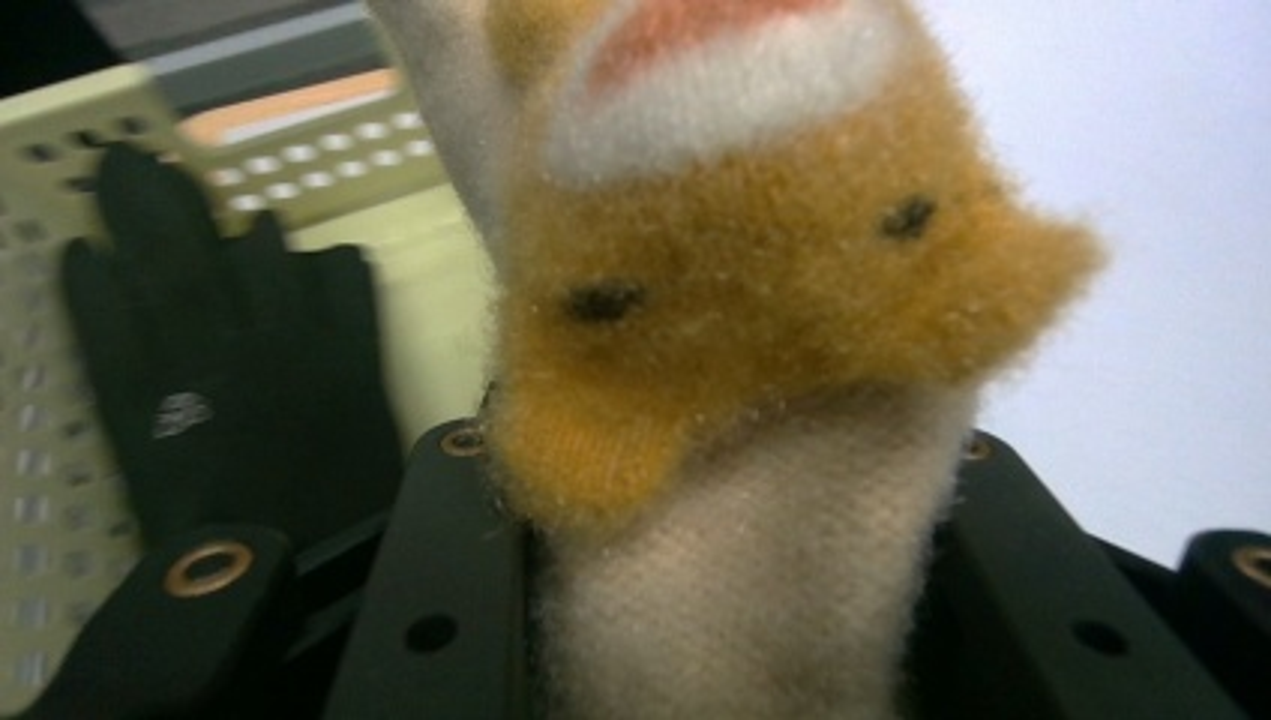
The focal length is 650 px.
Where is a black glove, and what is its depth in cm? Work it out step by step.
Pixel: (226, 331)
Opposite edges: (89, 366), (376, 318)
Size in the image = sqrt((376 - 89)**2 + (366 - 318)**2) = 291 px
True size ~ 9.4 cm
Depth = focal length * true size / size in the image = 650 * 9.4 / 291 = 21.0 cm
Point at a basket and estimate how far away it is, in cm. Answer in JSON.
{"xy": [343, 169], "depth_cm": 27.2}
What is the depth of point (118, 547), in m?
0.210
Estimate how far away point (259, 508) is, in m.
0.198
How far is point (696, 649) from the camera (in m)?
0.066
